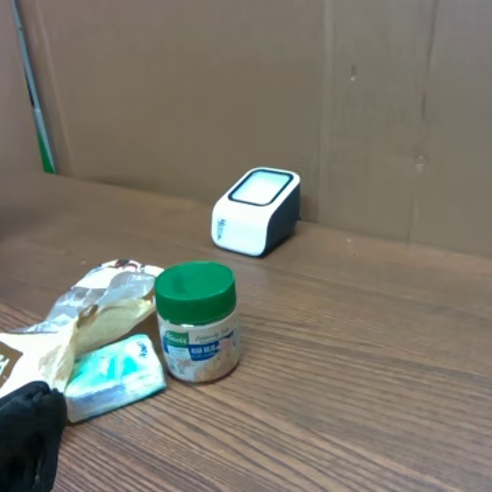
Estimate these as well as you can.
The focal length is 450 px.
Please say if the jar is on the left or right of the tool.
left

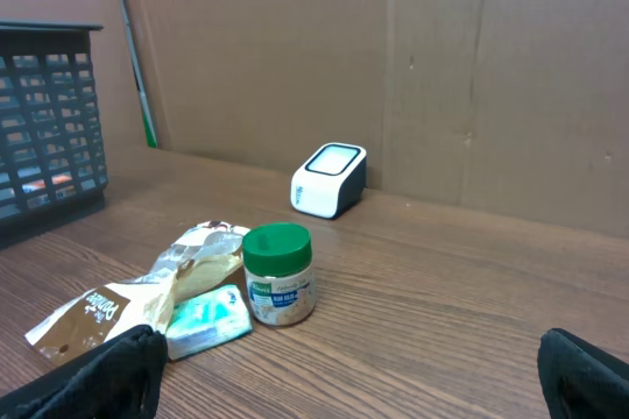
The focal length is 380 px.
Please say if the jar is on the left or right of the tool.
left

